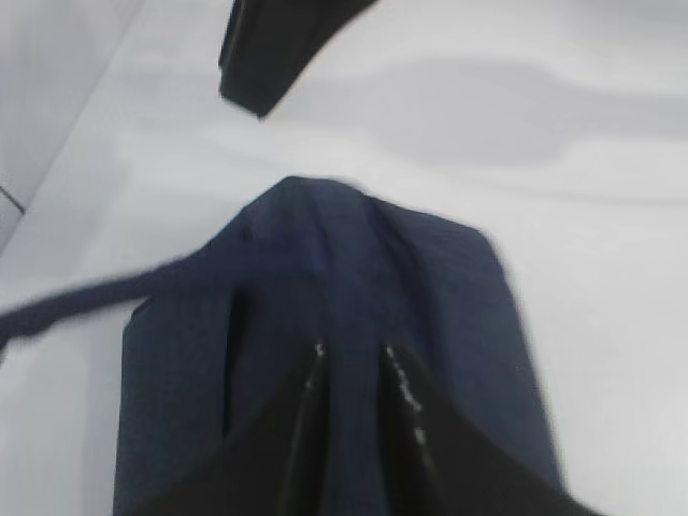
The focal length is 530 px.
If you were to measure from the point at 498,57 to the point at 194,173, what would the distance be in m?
0.319

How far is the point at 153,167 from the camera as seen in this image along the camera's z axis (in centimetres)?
45.9

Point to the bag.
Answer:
(355, 278)

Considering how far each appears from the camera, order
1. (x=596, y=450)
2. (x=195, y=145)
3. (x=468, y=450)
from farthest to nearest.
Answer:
(x=195, y=145) > (x=596, y=450) > (x=468, y=450)

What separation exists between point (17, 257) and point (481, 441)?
1.408ft

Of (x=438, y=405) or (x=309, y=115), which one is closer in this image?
(x=438, y=405)

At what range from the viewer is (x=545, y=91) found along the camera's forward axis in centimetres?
50.6

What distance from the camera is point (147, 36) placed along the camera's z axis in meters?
0.545

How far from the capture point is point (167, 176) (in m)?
0.454

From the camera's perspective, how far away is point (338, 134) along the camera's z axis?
1.574ft

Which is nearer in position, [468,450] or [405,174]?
[468,450]

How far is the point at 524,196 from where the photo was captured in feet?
1.455

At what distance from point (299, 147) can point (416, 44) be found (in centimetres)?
17.8

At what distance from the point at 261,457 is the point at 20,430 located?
1.202ft

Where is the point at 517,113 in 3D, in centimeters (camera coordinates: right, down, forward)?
(16.1, -11.8, 49.3)

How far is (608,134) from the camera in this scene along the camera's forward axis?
18.80 inches

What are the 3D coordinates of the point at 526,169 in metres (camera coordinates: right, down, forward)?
(0.157, -0.062, 0.459)

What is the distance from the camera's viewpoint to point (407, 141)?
47.6cm
